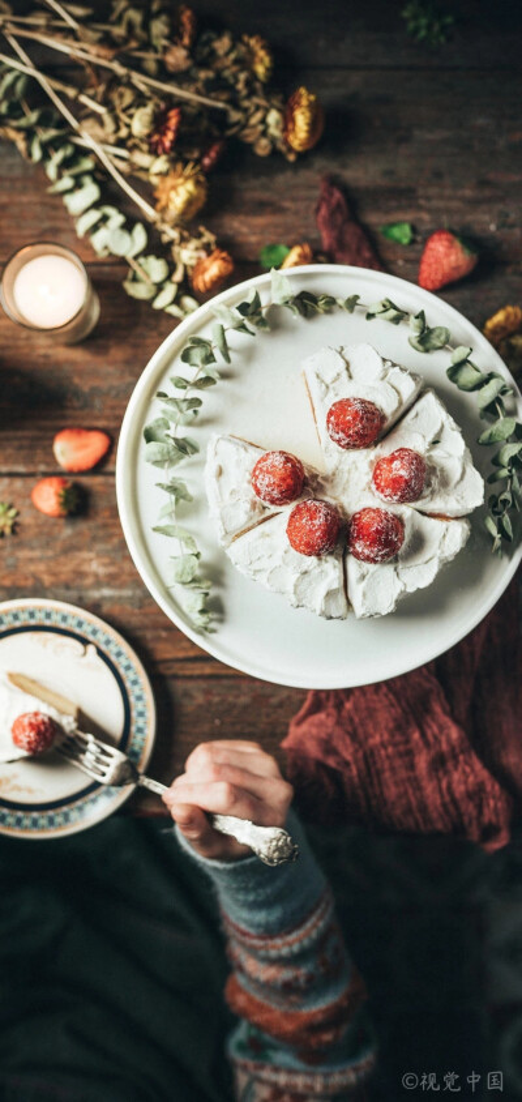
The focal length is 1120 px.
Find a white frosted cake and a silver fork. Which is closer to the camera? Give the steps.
White frosted cake: pixel (356, 492), depth ≈ 69.0 cm
Silver fork: pixel (128, 773), depth ≈ 81.0 cm
Depths: 69.0 < 81.0
Closer to the camera: white frosted cake
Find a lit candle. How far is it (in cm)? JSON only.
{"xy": [50, 291], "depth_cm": 82.8}
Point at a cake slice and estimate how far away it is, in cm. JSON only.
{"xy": [439, 457], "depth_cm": 68.4}
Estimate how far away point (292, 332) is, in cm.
72.7
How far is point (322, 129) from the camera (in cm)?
84.9
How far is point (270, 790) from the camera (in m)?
0.794
